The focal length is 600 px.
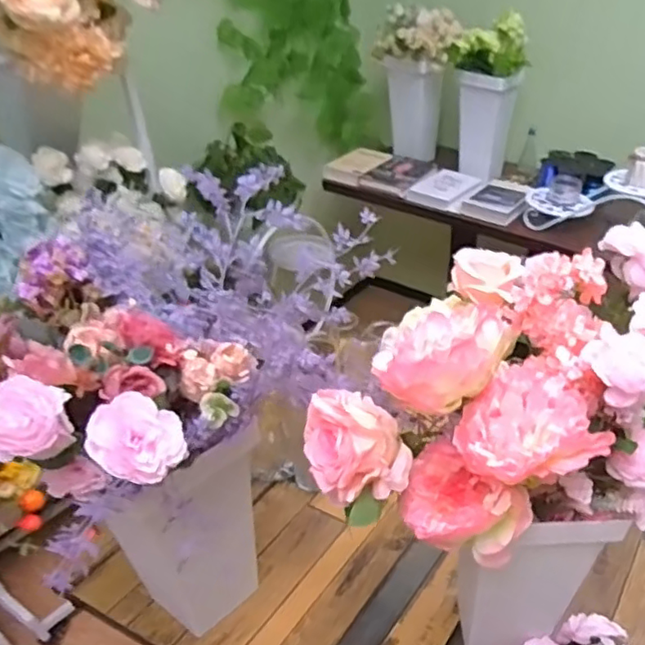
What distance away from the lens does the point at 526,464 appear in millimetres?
455

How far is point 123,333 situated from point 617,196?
1494mm

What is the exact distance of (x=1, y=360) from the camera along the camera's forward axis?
1.963 ft

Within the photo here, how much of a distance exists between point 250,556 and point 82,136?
1.070m

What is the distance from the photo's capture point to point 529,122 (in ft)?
7.132

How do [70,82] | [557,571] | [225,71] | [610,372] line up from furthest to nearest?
1. [225,71]
2. [70,82]
3. [557,571]
4. [610,372]

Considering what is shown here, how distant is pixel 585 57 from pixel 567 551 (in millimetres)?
1779

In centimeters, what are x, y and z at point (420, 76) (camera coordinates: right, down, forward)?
(33.4, -71.6, 204.7)

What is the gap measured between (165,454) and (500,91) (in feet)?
5.789

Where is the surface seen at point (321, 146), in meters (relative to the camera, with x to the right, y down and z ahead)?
(0.037, -0.574, 2.361)

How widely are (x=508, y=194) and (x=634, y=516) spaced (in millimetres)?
1484

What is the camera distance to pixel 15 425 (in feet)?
1.645

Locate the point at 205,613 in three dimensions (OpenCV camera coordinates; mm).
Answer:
(-160, 406, 807)

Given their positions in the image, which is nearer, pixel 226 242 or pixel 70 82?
pixel 226 242

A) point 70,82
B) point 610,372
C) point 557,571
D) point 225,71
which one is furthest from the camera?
point 225,71

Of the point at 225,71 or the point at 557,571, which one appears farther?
the point at 225,71

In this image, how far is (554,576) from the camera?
27.95 inches

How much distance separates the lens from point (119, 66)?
1.359m

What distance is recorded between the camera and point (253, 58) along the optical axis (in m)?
1.992

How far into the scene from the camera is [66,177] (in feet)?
4.651

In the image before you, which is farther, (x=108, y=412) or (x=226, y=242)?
(x=226, y=242)

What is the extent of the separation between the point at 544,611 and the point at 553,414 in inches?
15.52

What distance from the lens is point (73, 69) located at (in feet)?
4.134
